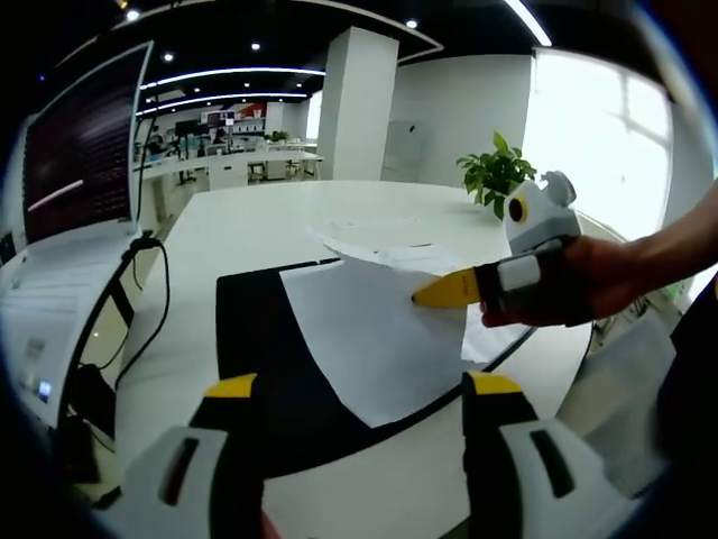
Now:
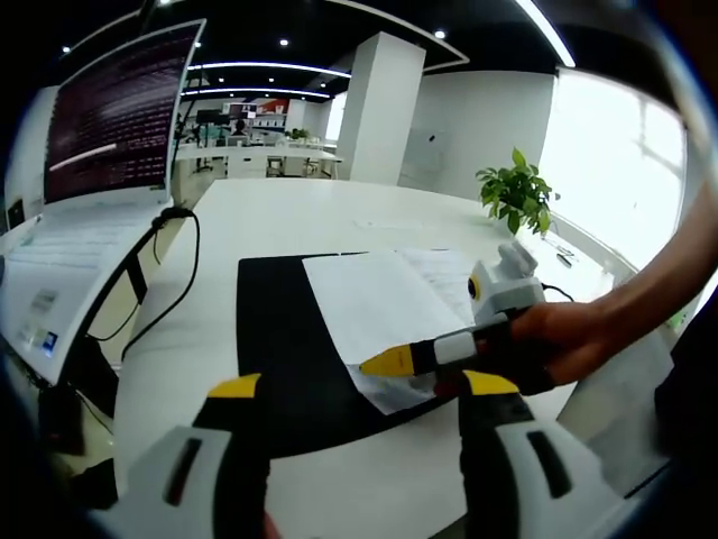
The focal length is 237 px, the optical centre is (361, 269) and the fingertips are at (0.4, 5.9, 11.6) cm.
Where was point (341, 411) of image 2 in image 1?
[328, 426]
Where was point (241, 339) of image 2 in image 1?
[222, 360]
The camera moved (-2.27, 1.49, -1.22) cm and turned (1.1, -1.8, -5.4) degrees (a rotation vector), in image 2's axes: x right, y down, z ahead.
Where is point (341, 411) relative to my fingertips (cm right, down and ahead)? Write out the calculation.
Same point in image 1: (328, 426)
Lens distortion: too large to triangulate
Depth by eye: about 19.2 cm
Right of the camera: about -1.9 cm
Down from the camera: about 13.2 cm
From the fingertips = (right, down, depth) - fingertips = (-1.9, 13.2, 19.2) - (0.4, 5.9, 11.6) = (-2.3, 7.3, 7.6) cm
Between the fingers? no
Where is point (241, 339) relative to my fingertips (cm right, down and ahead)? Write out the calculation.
Same point in image 1: (222, 360)
Lens distortion: too large to triangulate
Depth by eye: about 23.8 cm
Right of the camera: about -13.7 cm
Down from the camera: about 8.0 cm
From the fingertips = (right, down, depth) - fingertips = (-13.7, 8.0, 23.8) - (0.4, 5.9, 11.6) = (-14.1, 2.1, 12.2) cm
Between the fingers? no
